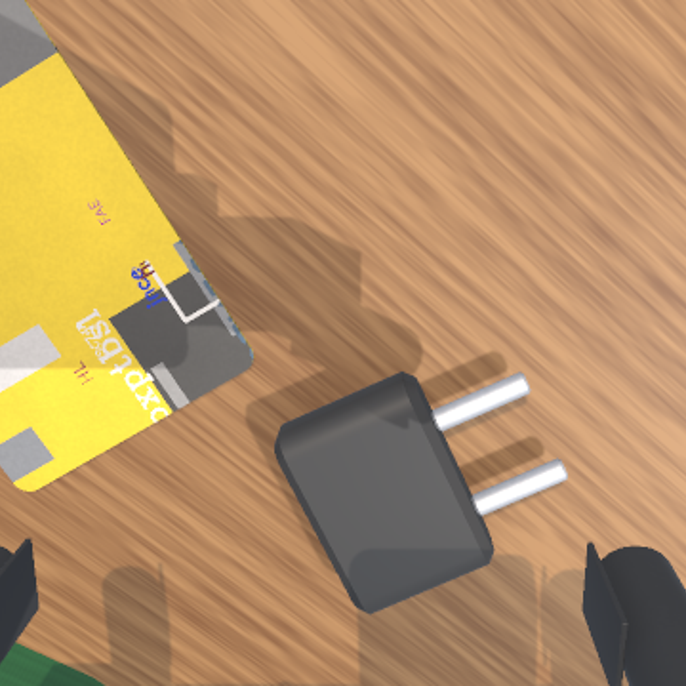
Along the gripper's pointing direction, how far is the fingertip plane from the card located at (6, 231)? I need it in inches. Answer in a sentence. The card located at (6, 231) is 2.0 in ahead.
For this frame, decide whether the end effector is aligned with the card located at (6, 231) to within 2 in. (Y/N) N
how much left or right till im lined up with the charger located at (399, 486)
I need it in inches. Tell me briefly. Looks like 0.5 in right.
What is the projected distance from the fingertips to the charger located at (399, 486) along the approach direction? I need it in inches. Tell me briefly. Looks like 1.5 in.
What forward advance puts the fingertips level with the surface at (328, 284)? I need it in inches. Tell me briefly. Something like 2.1 in.
From the end effector's own viewpoint, up or down to point at the surface at (328, 284)? Tell me briefly. Needs to go up.
